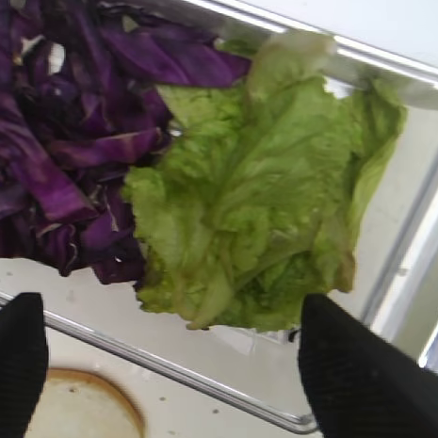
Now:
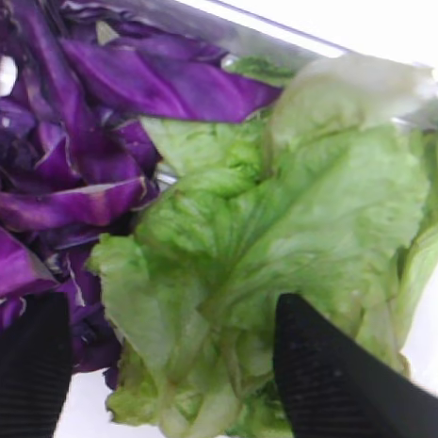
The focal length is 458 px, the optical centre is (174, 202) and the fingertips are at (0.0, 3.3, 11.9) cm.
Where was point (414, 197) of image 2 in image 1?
[342, 128]
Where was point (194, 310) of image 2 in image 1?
[198, 224]
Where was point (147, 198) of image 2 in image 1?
[162, 144]
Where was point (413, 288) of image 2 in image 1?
[358, 206]
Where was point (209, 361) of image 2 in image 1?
[210, 263]
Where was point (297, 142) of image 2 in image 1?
[266, 97]
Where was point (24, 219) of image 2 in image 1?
[75, 159]
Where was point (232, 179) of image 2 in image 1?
[223, 128]
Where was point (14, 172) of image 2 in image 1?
[66, 126]
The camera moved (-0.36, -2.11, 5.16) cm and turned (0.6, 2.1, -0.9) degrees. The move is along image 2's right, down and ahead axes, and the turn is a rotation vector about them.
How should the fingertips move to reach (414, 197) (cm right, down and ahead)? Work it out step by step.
Same point in image 1: (342, 128)
Lens distortion: small
With the camera's turn undone = (342, 128) rotated by (-0.6, -2.1, 0.9) degrees = (324, 136)
Disparity in x = 324 - 414 = -90 px
Pixels from centre = 324 - 174 = 150 px
Depth = (focal length * move right - pixels from centre * move ahead) / disparity = (458 * (-0.36) - 150 * 5.16) / (-90) = (-164.88 - 774) / (-90) = -938.88 / (-90) = 10.4 cm
Right of the camera = (x - centre x) * depth / focal length = (414 - 174) * 10.4 / 458 = 5.4 cm
Down from the camera = (y - centre y) * depth / focal length = (197 - 202) * 10.4 / 458 = -0.1 cm
From the fingertips = (right, down, depth) - fingertips = (5.4, -0.1, 10.4) - (0.0, 3.3, 11.9) = (5.4, -3.4, -1.5) cm
Is that point where the fingertips would close? no
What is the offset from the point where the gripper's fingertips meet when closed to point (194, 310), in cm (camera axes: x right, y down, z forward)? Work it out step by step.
Same point in image 1: (198, 224)
Lens distortion: small
With the camera's turn undone = (198, 224) rotated by (-0.6, -2.1, 0.9) degrees = (181, 229)
Disparity in y = 229 - 310 = -81 px
Pixels from centre = 229 - 202 = 27 px
Depth = (focal length * move down - pixels from centre * move ahead) / disparity = (458 * (-2.11) - 27 * 5.16) / (-81) = (-966.38 - 139.32) / (-81) = -1105.7 / (-81) = 13.7 cm
Right of the camera = (x - centre x) * depth / focal length = (194 - 174) * 13.7 / 458 = 0.6 cm
Down from the camera = (y - centre y) * depth / focal length = (310 - 202) * 13.7 / 458 = 3.2 cm
From the fingertips = (right, down, depth) - fingertips = (0.6, 3.2, 13.7) - (0.0, 3.3, 11.9) = (0.6, -0.1, 1.8) cm
Is that point where the fingertips would close? no
